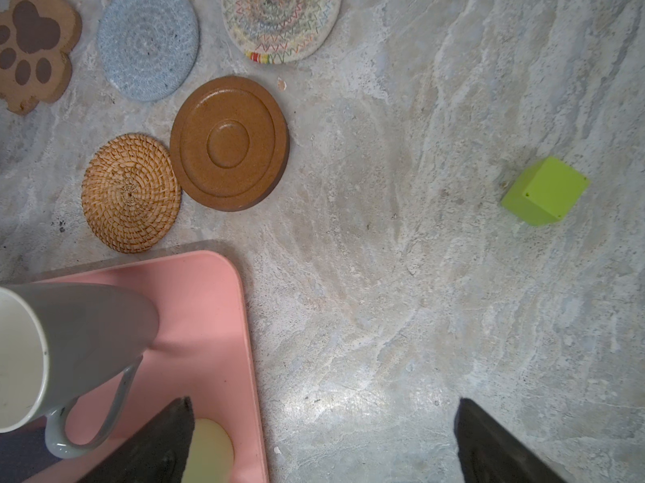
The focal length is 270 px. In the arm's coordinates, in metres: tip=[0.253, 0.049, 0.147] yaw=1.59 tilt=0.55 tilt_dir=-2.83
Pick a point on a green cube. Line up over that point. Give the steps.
Green cube: at (544, 193)
Where the gripper would land: (349, 329)
Gap right in the picture ≈ 0.130 m
Gap up in the picture ≈ 0.094 m
Picture right, in the arm's axes = (cos(yaw), sin(yaw)) = (cos(1.59), sin(1.59)) = (-0.019, 1.000)
Picture up, in the arm's axes = (-sin(yaw), cos(yaw)) = (-1.000, -0.019)
Move = gap right × picture right + gap up × picture up = 0.130 × (-0.019, 1.000) + 0.094 × (-1.000, -0.019) = (-0.096, 0.128) m
Goal = tip + move = (0.253, 0.049) + (-0.096, 0.128) = (0.157, 0.177) m
Distance to move = √((-0.096)² + 0.128²) = 0.160 m
Already lined up (within 0.02 m)? 0.160 ≥ 0.02, so no
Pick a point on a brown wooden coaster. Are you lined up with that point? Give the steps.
Brown wooden coaster: at (230, 129)
Where the gripper would land: (349, 329)
Gap right in the picture ≈ -0.105 m
Gap up in the picture ≈ 0.162 m
Picture right, in the arm's axes = (cos(yaw), sin(yaw)) = (cos(1.59), sin(1.59)) = (-0.019, 1.000)
Picture up, in the arm's axes = (-sin(yaw), cos(yaw)) = (-1.000, -0.019)
Move = gap right × picture right + gap up × picture up = -0.105 × (-0.019, 1.000) + 0.162 × (-1.000, -0.019) = (-0.160, -0.108) m
Goal = tip + move = (0.253, 0.049) + (-0.160, -0.108) = (0.093, -0.059) m
Distance to move = √((-0.160)² + (-0.108)²) = 0.193 m
Lined up (within 0.02 m)? 0.193 ≥ 0.02, so no
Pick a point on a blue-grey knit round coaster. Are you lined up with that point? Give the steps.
Blue-grey knit round coaster: at (149, 31)
Where the gripper would land: (349, 329)
Gap right in the picture ≈ -0.190 m
Gap up in the picture ≈ 0.260 m
Picture right, in the arm's axes = (cos(yaw), sin(yaw)) = (cos(1.59), sin(1.59)) = (-0.019, 1.000)
Picture up, in the arm's axes = (-sin(yaw), cos(yaw)) = (-1.000, -0.019)
Move = gap right × picture right + gap up × picture up = -0.190 × (-0.019, 1.000) + 0.260 × (-1.000, -0.019) = (-0.256, -0.195) m
Goal = tip + move = (0.253, 0.049) + (-0.256, -0.195) = (-0.003, -0.146) m
Distance to move = √((-0.256)² + (-0.195)²) = 0.322 m
Lined up (within 0.02 m)? 0.322 ≥ 0.02, so no
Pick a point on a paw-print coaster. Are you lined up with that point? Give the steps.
Paw-print coaster: at (31, 36)
Where the gripper would land: (349, 329)
Gap right in the picture ≈ -0.330 m
Gap up in the picture ≈ 0.274 m
Picture right, in the arm's axes = (cos(yaw), sin(yaw)) = (cos(1.59), sin(1.59)) = (-0.019, 1.000)
Picture up, in the arm's axes = (-sin(yaw), cos(yaw)) = (-1.000, -0.019)
Move = gap right × picture right + gap up × picture up = -0.330 × (-0.019, 1.000) + 0.274 × (-1.000, -0.019) = (-0.268, -0.335) m
Goal = tip + move = (0.253, 0.049) + (-0.268, -0.335) = (-0.015, -0.286) m
Distance to move = √((-0.268)² + (-0.335)²) = 0.429 m
Lined up (within 0.02 m)? 0.429 ≥ 0.02, so no
